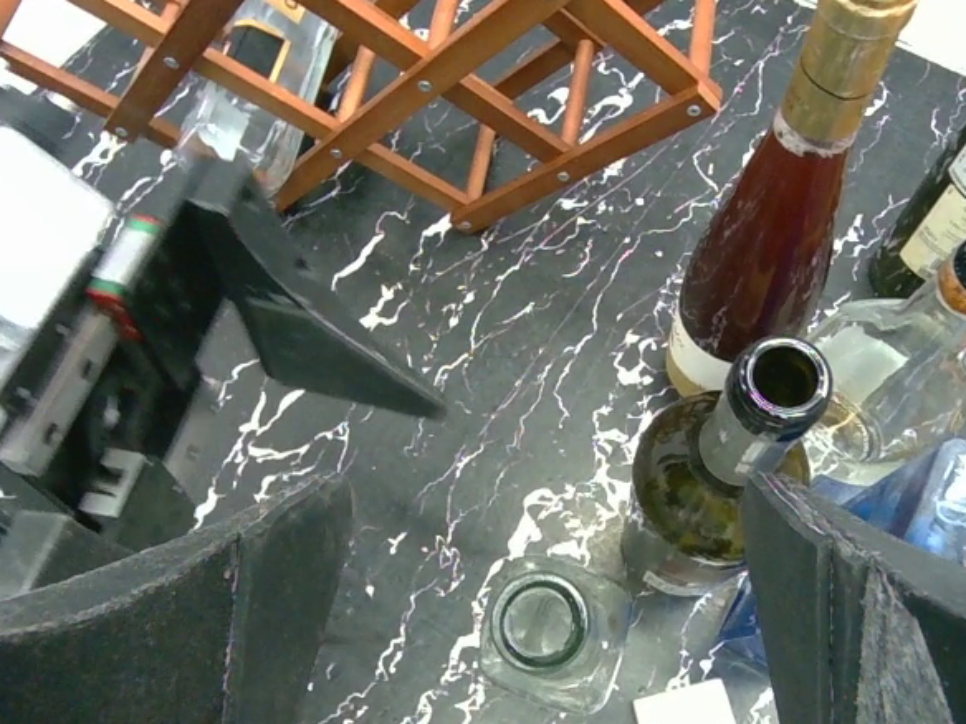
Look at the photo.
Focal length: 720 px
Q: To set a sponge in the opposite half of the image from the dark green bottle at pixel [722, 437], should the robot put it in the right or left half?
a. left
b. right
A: a
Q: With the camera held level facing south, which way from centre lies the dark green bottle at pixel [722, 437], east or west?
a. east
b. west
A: b
